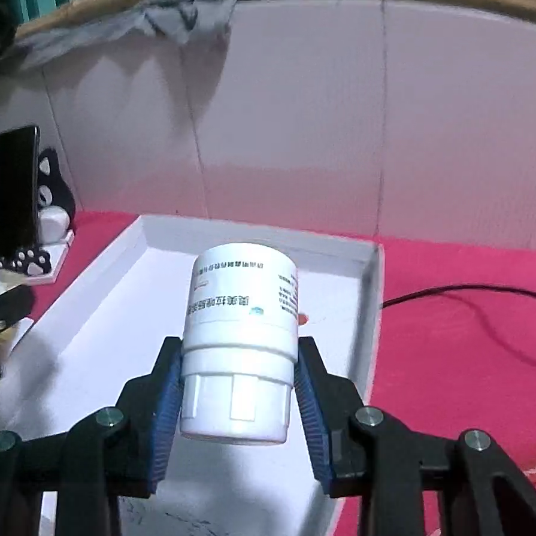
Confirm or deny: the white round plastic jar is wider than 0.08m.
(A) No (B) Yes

A

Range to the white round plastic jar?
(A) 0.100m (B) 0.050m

A

